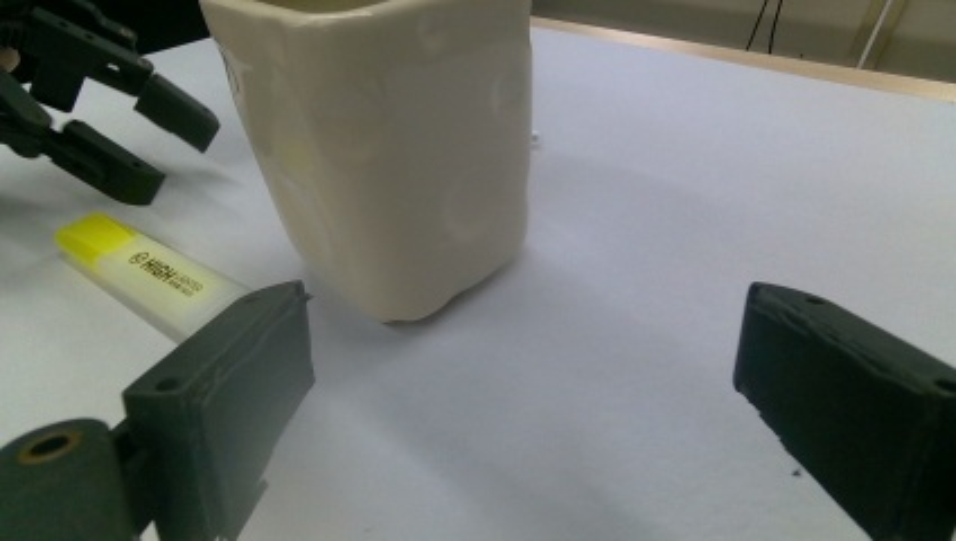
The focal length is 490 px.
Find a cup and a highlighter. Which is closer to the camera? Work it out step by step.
Cup: pixel (384, 145), depth ≈ 12.9 cm
Highlighter: pixel (145, 271), depth ≈ 19.8 cm
Comparison: 12.9 < 19.8
Closer to the camera: cup
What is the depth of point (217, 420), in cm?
6.4
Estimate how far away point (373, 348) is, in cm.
17.7
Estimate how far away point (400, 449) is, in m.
0.15
